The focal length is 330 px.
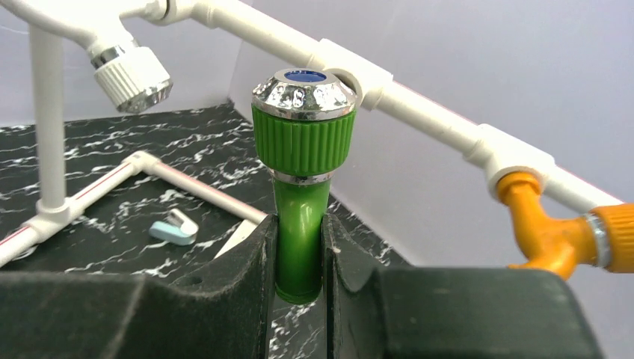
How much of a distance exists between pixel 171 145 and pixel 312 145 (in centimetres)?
67.1

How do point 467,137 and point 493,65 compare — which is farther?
point 493,65

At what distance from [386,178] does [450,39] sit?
0.994 ft

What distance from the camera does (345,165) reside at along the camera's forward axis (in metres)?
0.79

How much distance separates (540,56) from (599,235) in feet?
1.53

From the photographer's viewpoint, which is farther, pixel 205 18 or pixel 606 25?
pixel 606 25

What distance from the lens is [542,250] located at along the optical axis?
0.18 m

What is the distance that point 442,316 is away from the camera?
0.103 feet

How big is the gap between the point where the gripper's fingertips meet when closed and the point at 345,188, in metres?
0.66

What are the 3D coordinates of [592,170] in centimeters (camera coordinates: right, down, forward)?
(44.4, -1.9, 51.7)

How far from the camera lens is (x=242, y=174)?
0.72 metres

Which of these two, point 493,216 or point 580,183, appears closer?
point 580,183

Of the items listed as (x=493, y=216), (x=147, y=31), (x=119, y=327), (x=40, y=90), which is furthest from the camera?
(x=147, y=31)

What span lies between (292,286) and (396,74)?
0.62 metres

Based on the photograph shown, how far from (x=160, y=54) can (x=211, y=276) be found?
808 mm

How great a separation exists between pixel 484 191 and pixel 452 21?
319mm

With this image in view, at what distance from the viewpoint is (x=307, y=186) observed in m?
0.12

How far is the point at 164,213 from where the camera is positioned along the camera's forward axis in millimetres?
557

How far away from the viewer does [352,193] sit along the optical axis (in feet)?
2.60

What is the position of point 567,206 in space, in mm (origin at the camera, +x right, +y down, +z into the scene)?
(210, 19, 269)

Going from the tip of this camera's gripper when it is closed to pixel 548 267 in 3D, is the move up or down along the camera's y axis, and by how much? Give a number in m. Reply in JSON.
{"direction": "down", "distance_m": 0.027}

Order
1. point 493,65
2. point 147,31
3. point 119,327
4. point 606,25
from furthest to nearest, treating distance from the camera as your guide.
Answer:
point 147,31 → point 493,65 → point 606,25 → point 119,327

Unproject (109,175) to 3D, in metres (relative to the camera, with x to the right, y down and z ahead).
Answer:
(-0.350, -0.013, 0.540)

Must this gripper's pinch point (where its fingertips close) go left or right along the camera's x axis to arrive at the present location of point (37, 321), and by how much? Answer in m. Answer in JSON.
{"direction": "left", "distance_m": 0.019}

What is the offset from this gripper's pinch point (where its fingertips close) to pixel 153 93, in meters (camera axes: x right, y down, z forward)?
(-0.091, -0.071, 0.044)

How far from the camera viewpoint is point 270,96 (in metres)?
0.11

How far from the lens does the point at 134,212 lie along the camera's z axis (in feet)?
1.75
